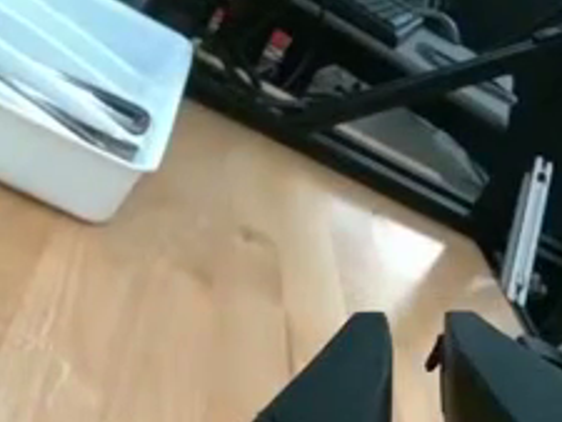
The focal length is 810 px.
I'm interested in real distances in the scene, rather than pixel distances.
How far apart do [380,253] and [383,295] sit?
0.07 meters

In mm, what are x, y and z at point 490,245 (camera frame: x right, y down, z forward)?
(211, 35, 796)

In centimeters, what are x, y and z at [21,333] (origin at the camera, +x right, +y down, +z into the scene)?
(-10.6, 5.0, 34.0)

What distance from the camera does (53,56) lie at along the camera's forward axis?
1.816 ft

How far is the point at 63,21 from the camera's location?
60.2 cm

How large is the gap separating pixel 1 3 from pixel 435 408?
39.5 centimetres

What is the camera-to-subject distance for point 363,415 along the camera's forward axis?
2.87 inches

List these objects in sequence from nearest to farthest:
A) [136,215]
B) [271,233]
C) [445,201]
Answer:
1. [136,215]
2. [271,233]
3. [445,201]

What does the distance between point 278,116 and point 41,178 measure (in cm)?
33.6

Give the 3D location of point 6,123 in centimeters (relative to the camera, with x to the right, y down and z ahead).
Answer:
(-14.0, -4.5, 42.5)

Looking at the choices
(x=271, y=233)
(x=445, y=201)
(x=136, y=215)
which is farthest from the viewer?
(x=445, y=201)

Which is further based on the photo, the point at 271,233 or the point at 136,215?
the point at 271,233

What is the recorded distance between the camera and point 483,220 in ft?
2.63

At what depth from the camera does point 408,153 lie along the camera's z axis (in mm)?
836

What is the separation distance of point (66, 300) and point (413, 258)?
0.33 metres

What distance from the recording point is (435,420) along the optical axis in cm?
43.9

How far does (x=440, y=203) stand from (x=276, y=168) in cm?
19.9

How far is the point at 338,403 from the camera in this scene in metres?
0.07

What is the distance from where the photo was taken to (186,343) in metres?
0.39

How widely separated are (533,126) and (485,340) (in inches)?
29.45

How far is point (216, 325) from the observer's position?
0.41 metres
